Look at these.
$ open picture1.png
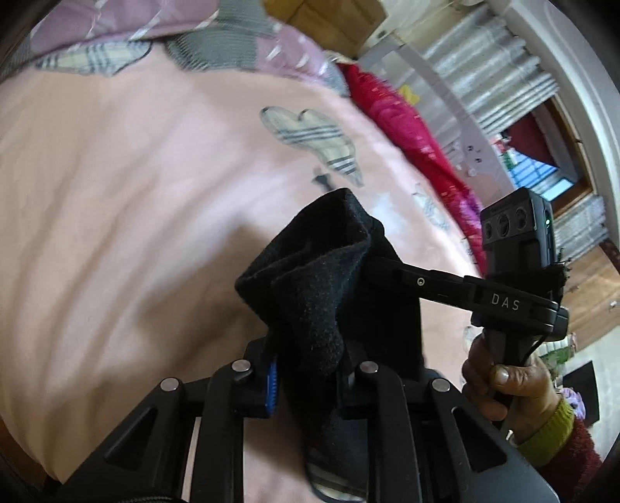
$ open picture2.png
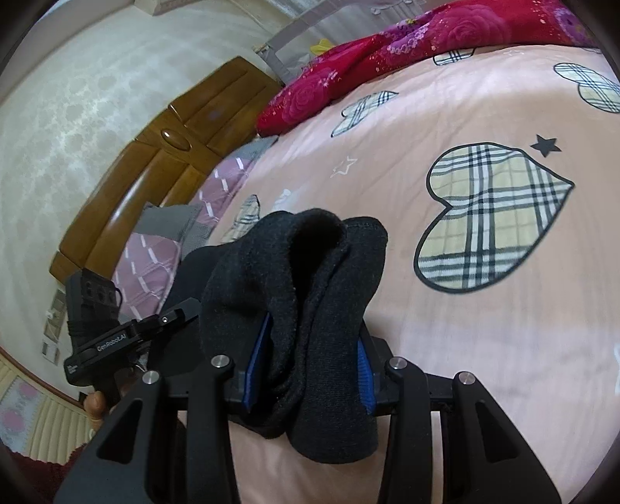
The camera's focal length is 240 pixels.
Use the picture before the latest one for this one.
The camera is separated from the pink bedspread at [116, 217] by one hundred sixteen millimetres.
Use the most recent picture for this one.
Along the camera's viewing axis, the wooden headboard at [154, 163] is nine hundred thirteen millimetres out.
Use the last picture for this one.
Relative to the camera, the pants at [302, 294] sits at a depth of one hundred six millimetres.
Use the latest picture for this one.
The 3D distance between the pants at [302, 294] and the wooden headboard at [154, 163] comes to one thousand one hundred eighty-seven millimetres.
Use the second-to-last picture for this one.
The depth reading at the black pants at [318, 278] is eighty-nine millimetres.
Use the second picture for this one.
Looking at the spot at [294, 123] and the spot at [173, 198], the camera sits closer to the spot at [294, 123].
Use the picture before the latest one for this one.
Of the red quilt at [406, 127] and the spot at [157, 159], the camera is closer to the spot at [157, 159].
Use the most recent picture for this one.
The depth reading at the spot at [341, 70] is six hundred seventeen millimetres.
